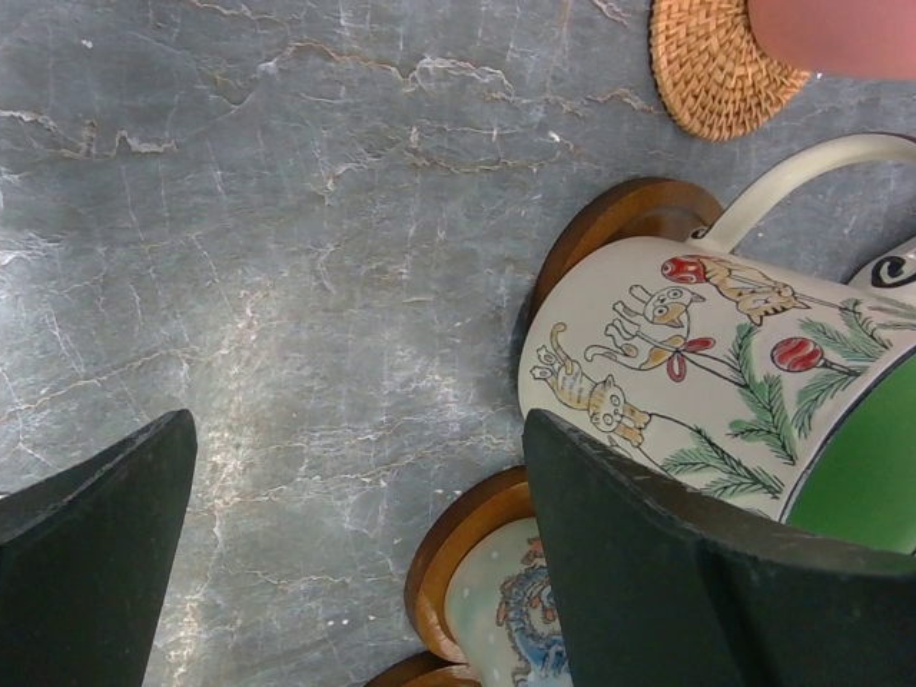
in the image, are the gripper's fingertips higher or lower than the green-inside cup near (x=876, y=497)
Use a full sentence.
The gripper's fingertips are higher in the image.
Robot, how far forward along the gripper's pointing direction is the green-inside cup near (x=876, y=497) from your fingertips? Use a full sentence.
Along the gripper's pointing direction, the green-inside cup near (x=876, y=497) lies ahead of the fingertips by 0.5 inches.
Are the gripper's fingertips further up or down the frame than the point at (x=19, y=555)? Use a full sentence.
In the frame, the gripper's fingertips appear further up.
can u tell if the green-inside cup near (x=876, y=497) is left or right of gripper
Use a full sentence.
For alignment with the green-inside cup near (x=876, y=497), the direction of travel is right.
